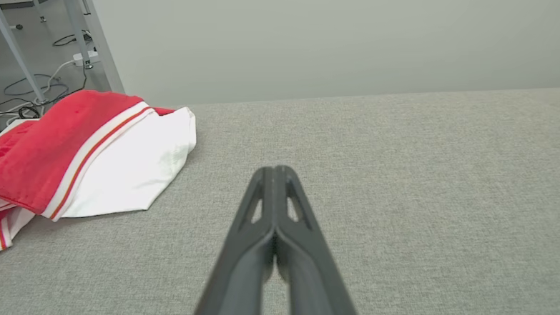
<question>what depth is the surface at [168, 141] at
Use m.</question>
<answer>I'd estimate 0.337 m.</answer>
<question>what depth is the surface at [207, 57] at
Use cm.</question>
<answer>Looks like 68.0 cm.</answer>
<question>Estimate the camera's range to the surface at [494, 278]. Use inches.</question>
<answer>Maybe 9.5 in.</answer>
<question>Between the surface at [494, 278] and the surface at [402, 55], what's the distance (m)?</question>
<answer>About 0.496 m.</answer>
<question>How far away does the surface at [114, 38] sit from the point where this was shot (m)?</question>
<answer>Depth: 0.668 m.</answer>
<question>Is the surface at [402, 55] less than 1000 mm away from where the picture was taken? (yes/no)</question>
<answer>Yes</answer>
